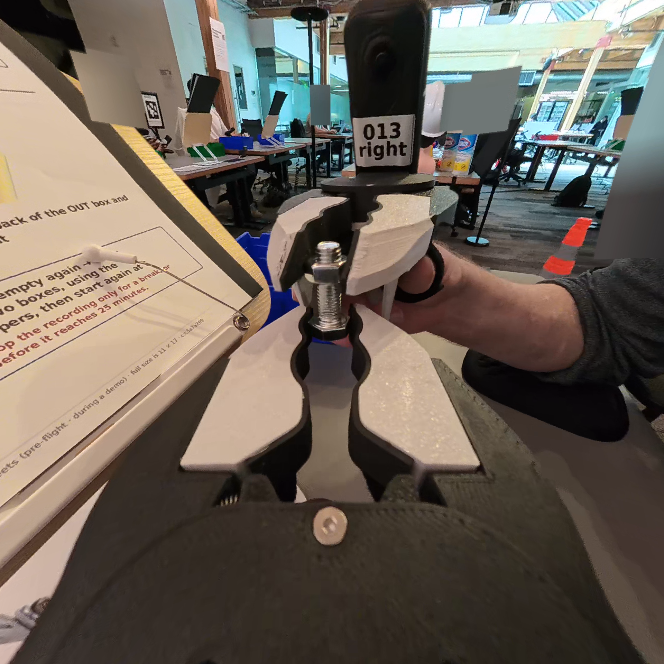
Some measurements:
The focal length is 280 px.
In the depth comparison of the silver bolt near x=328, y=298 and the printed sheet near x=90, y=287, the closer one is the silver bolt.
For the point at x=82, y=8 versus the hex nut near x=325, y=275, the deeper object is the point at x=82, y=8.
Looking through the camera, the point at x=557, y=206 is about 4.07 metres away.
